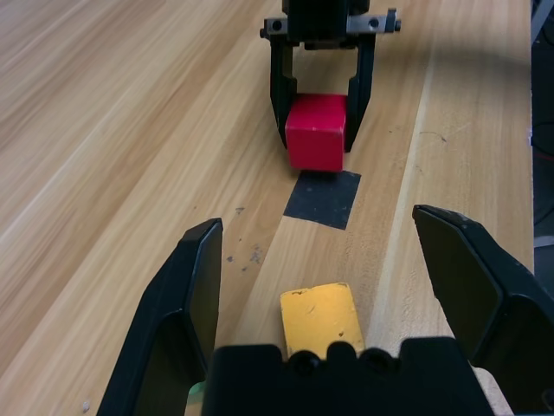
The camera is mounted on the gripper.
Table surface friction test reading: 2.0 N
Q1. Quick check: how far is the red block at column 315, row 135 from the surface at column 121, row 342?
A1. ~19.3 cm

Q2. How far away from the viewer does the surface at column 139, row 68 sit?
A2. ~39.8 cm

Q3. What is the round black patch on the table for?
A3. The black patch is four-sided, not round; its purpose isn't clear.

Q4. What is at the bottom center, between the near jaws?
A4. A yellow-orange block

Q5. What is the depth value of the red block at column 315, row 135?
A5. ~23.8 cm

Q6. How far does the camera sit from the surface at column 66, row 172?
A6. ~32.2 cm

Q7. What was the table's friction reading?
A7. 2.0 N

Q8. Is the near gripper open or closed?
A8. The near gripper is open.

